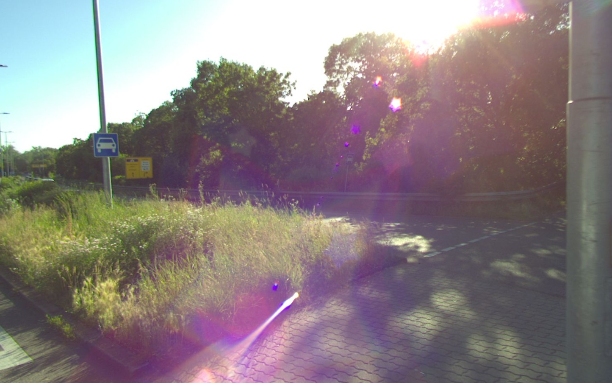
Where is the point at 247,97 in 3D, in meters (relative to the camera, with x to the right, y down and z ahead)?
(-3.76, -5.96, 27.55)

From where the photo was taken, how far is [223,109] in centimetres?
2921

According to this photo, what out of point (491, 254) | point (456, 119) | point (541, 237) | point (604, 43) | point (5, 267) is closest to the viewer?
point (604, 43)

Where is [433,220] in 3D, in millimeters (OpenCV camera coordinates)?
(4365, 955, 14284)

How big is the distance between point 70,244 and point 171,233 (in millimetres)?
2499

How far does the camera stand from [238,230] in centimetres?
731

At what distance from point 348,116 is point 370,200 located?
37759 millimetres

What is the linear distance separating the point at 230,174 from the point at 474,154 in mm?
18598

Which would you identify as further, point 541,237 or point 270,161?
point 270,161

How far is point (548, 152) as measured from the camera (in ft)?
75.2

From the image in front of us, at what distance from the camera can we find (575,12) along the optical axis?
185cm

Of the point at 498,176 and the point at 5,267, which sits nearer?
the point at 5,267

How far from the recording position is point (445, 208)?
16302mm

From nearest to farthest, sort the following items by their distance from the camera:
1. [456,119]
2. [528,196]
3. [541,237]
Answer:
[541,237] < [528,196] < [456,119]

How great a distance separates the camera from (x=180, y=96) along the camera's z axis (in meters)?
50.0

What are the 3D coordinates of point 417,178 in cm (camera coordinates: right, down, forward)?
(488, -56, 1827)

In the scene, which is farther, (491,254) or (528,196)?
(528,196)

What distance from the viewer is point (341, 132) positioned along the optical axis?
54961mm

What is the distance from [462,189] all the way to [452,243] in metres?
7.93

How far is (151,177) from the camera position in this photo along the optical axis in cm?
4648

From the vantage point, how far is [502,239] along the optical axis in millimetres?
8843

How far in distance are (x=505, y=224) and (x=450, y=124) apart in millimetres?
6518

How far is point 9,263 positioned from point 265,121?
23408mm
